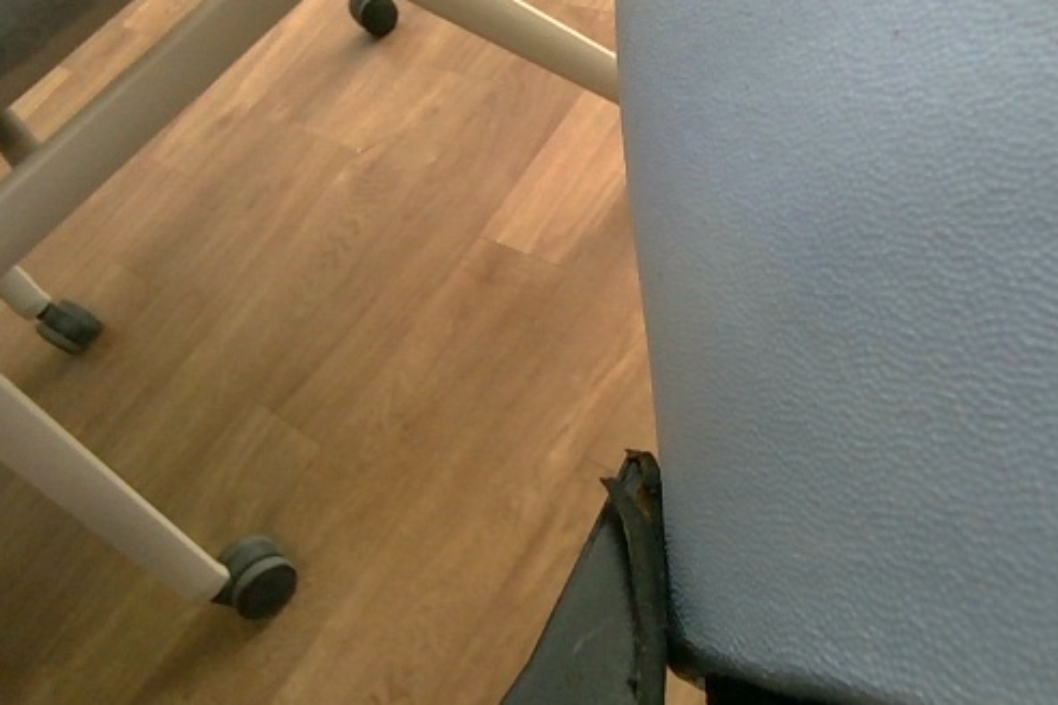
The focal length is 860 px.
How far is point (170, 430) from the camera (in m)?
0.843
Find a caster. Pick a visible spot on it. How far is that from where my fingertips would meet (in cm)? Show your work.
Where the fingertips would meet: pixel (672, 478), depth ≈ 10.2 cm
Caster: pixel (261, 587), depth ≈ 66.9 cm
Forward = object depth - fingertip depth = 66.9 - 10.2 = 56.7 cm
Right of the fingertips ≈ -27.2 cm
Down from the fingertips ≈ 20.6 cm
Distance = √(forward² + right² + down²) = √(56.7² + (-27.2)² + 20.6²) = 66.2 cm
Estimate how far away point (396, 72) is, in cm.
104.9
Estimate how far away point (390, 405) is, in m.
0.774
